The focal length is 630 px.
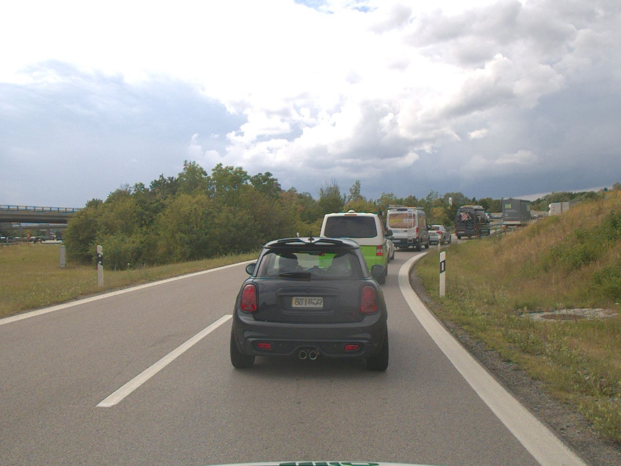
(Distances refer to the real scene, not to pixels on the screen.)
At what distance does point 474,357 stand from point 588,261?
1104cm

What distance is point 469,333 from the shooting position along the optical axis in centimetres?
968

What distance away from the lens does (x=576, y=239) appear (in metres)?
20.7

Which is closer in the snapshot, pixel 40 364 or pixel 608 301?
pixel 40 364

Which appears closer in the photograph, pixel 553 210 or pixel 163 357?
pixel 163 357

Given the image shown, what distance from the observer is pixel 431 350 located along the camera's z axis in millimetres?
8194

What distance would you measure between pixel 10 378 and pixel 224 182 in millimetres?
50456

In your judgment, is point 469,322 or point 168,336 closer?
point 168,336

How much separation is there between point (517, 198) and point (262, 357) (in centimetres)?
7146

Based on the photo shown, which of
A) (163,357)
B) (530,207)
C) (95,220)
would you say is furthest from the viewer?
(530,207)

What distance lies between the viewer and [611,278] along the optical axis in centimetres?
1299

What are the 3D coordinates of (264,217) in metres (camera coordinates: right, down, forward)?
(-3.47, -1.10, 46.68)

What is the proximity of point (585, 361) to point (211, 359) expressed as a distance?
4417 mm

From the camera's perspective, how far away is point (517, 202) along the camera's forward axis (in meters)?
73.4

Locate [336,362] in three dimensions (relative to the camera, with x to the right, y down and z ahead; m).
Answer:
(0.29, 1.39, 7.08)

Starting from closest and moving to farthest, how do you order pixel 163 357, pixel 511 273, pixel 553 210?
pixel 163 357 < pixel 511 273 < pixel 553 210

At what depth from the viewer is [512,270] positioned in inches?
821

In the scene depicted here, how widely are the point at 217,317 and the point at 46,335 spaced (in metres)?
2.99

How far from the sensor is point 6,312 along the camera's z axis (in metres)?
11.2

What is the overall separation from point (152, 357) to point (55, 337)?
6.94 ft

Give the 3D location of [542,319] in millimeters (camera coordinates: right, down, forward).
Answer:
(3948, 1402, 10775)

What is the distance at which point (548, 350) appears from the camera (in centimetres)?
822

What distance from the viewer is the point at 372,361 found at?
663cm
